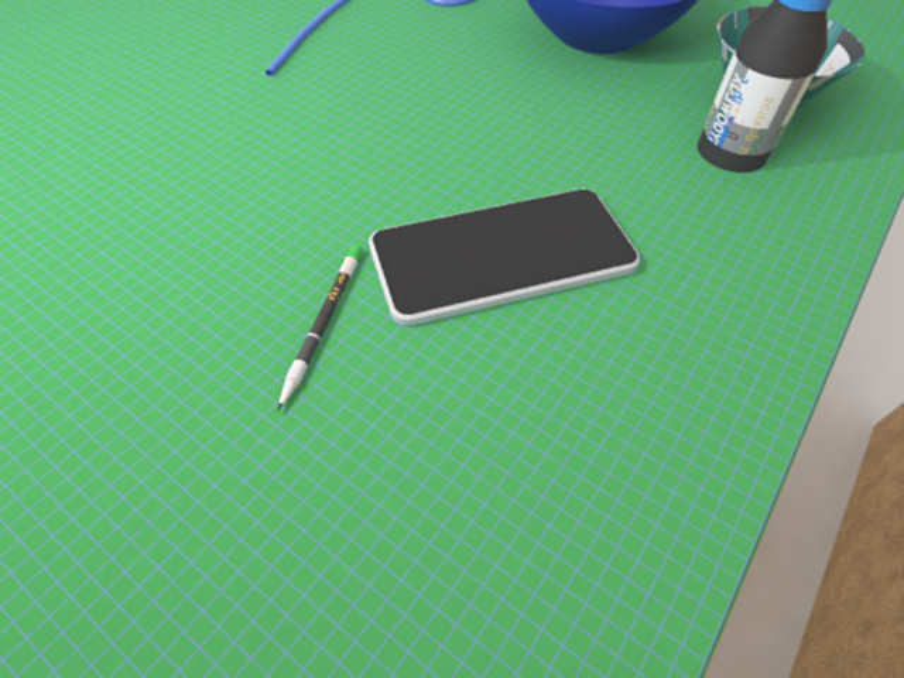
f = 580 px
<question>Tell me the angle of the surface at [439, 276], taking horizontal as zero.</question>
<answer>0 degrees</answer>
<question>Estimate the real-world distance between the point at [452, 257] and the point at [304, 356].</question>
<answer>106 mm</answer>
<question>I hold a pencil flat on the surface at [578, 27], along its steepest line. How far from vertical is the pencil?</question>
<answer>35 degrees</answer>
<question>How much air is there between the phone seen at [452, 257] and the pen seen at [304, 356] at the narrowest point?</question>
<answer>4 mm</answer>
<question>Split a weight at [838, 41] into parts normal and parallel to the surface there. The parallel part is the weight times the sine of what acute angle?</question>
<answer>62 degrees</answer>
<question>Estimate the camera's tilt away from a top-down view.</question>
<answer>36 degrees</answer>
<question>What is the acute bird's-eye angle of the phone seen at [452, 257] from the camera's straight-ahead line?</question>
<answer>72 degrees</answer>
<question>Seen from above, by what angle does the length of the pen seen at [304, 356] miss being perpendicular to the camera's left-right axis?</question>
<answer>13 degrees</answer>
